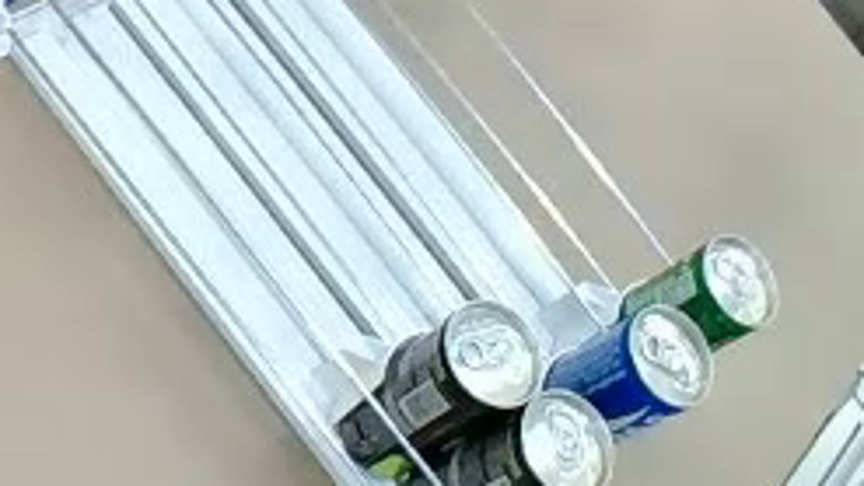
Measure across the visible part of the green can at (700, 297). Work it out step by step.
True size ≈ 4.7 cm
Endpoints: (680, 264), (728, 341)
Size in the image = √((728 − 680)² + (341 − 264)²) = 91 px
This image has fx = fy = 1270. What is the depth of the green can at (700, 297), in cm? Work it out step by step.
Distance = focal length × true size / size in the image = 1270 × 4.7 / 91 = 65.6 cm
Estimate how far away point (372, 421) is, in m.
0.621
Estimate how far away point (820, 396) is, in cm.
83.3
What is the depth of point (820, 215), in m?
0.906
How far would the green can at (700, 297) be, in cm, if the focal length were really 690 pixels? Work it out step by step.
Distance = focal length × true size / size in the image = 690 × 4.7 / 91 = 35.6 cm
